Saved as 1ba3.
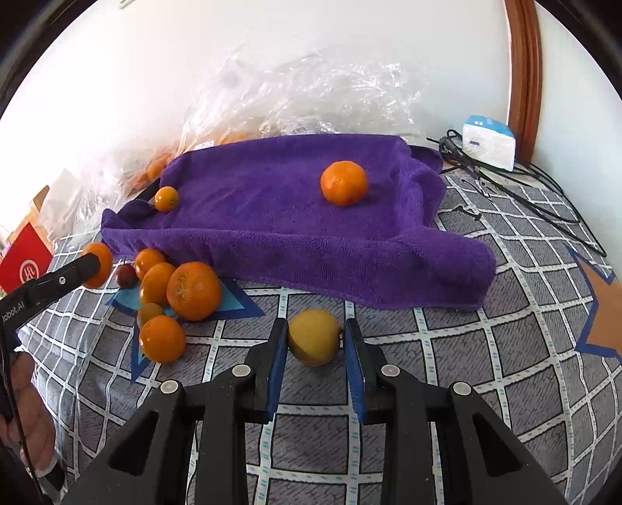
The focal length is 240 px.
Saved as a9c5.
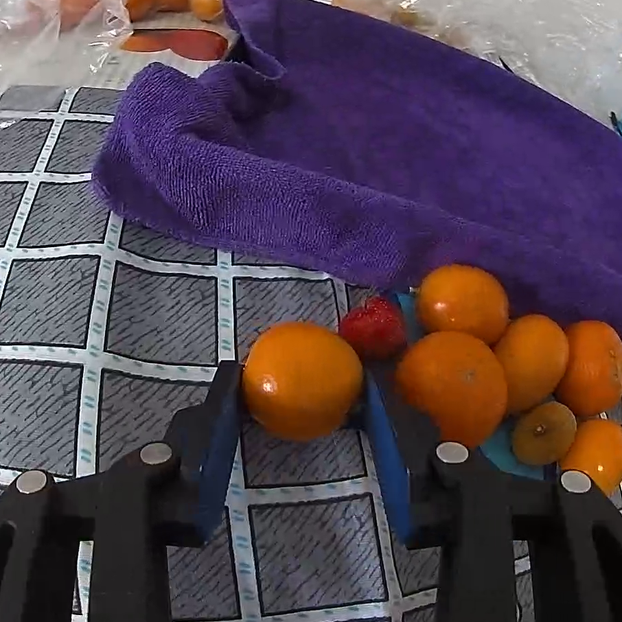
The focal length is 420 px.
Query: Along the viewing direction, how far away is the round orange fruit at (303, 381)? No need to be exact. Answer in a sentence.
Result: From the viewpoint of this photo, the round orange fruit at (303, 381) is 11 centimeters away.
